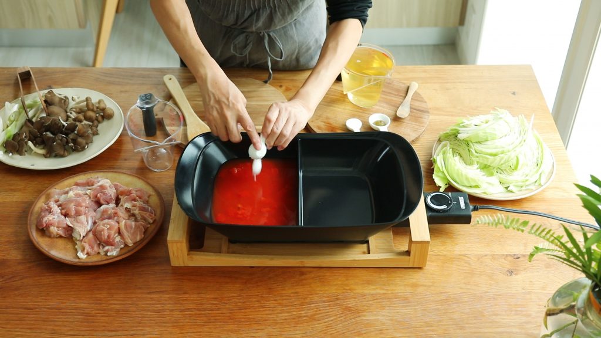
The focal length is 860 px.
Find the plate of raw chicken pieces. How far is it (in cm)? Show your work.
Pixel: (95, 217)
Edge pixels: (29, 230), (164, 204)
Apparent size = sqrt((164 - 29)**2 + (230 - 204)**2) = 137 px
Real size ~ 22.1 cm
Distance = focal length * real size / apparent size = 860 * 22.1 / 137 = 138.7 cm
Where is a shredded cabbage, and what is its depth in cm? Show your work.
Pixel: (492, 155)
Edge pixels: (432, 158), (549, 154)
Apparent size = sqrt((549 - 432)**2 + (158 - 154)**2) = 117 px
Real size ~ 20.2 cm
Distance = focal length * real size / apparent size = 860 * 20.2 / 117 = 148.5 cm
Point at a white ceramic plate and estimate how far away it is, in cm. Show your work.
Pixel: (509, 194)
Edge pixels: (432, 155), (546, 186)
Apparent size = sqrt((546 - 432)**2 + (186 - 155)**2) = 118 px
Real size ~ 20.0 cm
Distance = focal length * real size / apparent size = 860 * 20.0 / 118 = 145.8 cm
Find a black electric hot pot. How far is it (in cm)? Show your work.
Pixel: (324, 182)
Edge pixels: (175, 186), (422, 184)
Apparent size = sqrt((422 - 175)**2 + (186 - 184)**2) = 247 px
Real size ~ 40.9 cm
Distance = focal length * real size / apparent size = 860 * 40.9 / 247 = 142.4 cm
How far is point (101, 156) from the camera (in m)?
1.544
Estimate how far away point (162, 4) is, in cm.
155.8
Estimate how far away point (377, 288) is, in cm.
134.2
